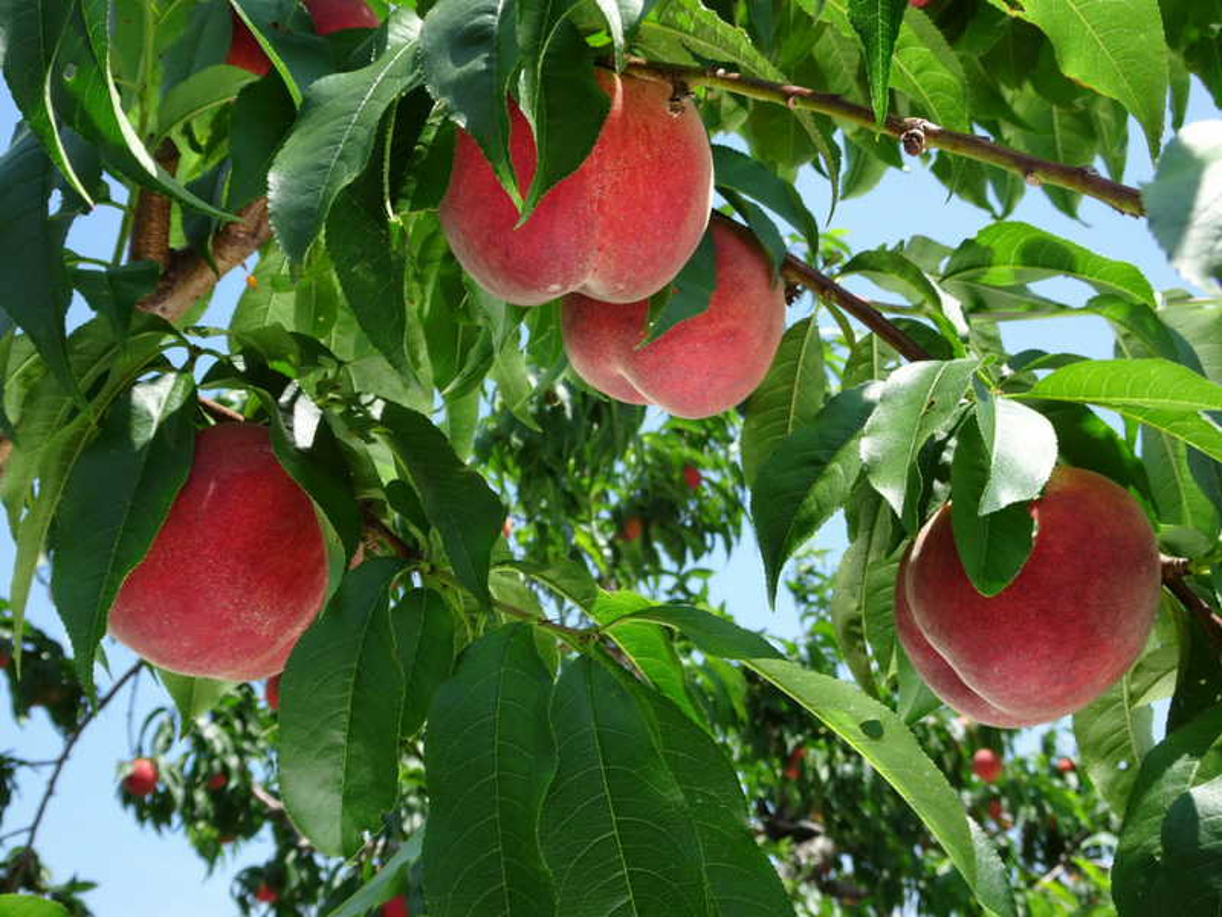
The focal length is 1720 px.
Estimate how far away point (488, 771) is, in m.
0.436
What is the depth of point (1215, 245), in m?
0.328
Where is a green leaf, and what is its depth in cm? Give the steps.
Pixel: (118, 505)
Edge pixels: (78, 676), (170, 373)
Span in pixels = √((170 − 78)² + (676 − 373)²) = 317 px
Physical span ≈ 8.8 cm
Depth = focal length × physical span / span in pixels = 1720 × 8.8 / 317 = 47.7 cm
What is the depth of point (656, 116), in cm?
48.8
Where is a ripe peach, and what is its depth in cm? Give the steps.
Pixel: (590, 207)
Edge pixels: (459, 255), (712, 158)
Span in pixels = √((712 − 459)² + (255 − 158)²) = 271 px
Physical span ≈ 7.6 cm
Depth = focal length × physical span / span in pixels = 1720 × 7.6 / 271 = 48.2 cm
